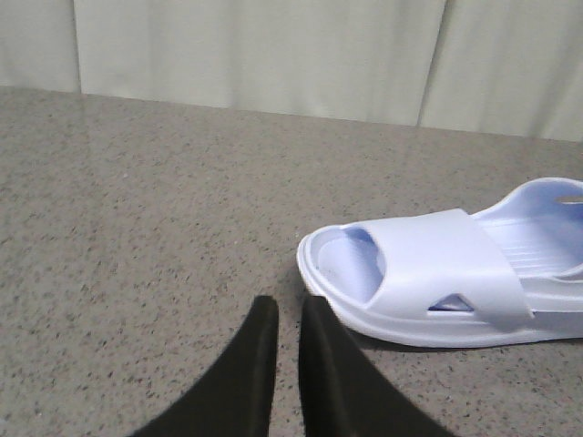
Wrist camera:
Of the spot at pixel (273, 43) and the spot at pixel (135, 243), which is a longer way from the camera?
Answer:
the spot at pixel (273, 43)
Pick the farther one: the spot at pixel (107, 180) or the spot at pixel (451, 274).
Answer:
the spot at pixel (107, 180)
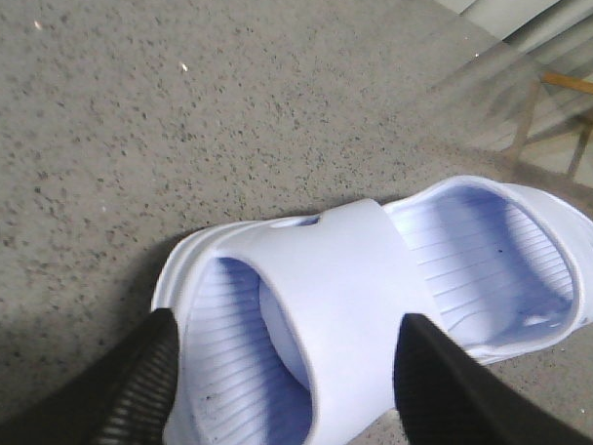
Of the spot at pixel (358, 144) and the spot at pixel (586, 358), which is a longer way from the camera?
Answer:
the spot at pixel (586, 358)
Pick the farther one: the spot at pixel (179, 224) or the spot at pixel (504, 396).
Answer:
the spot at pixel (179, 224)
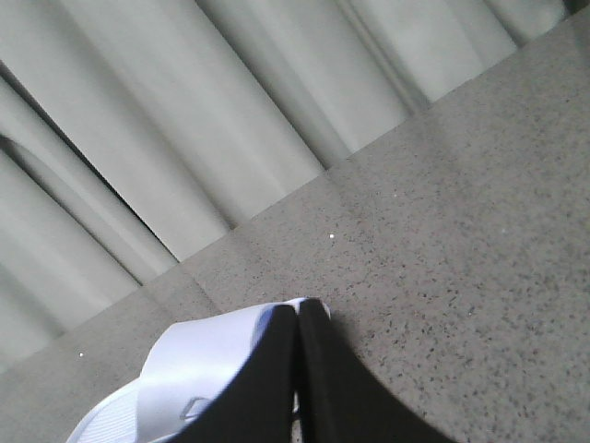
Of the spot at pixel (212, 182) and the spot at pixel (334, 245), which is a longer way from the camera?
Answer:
the spot at pixel (212, 182)
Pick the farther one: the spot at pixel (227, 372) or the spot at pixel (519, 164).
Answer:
the spot at pixel (519, 164)
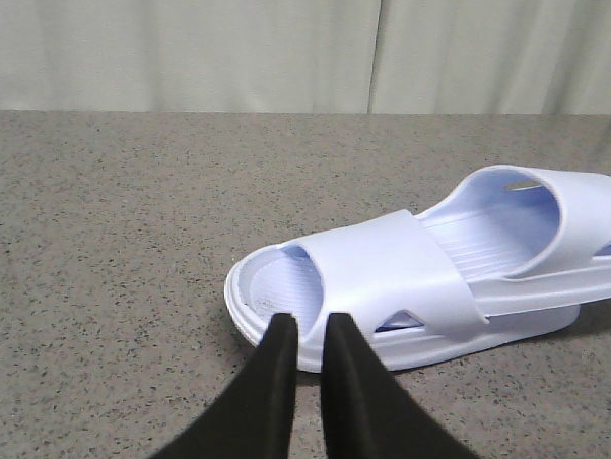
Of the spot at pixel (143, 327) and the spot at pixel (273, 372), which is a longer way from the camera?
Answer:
the spot at pixel (143, 327)
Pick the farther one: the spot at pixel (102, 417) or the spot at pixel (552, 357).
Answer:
the spot at pixel (552, 357)
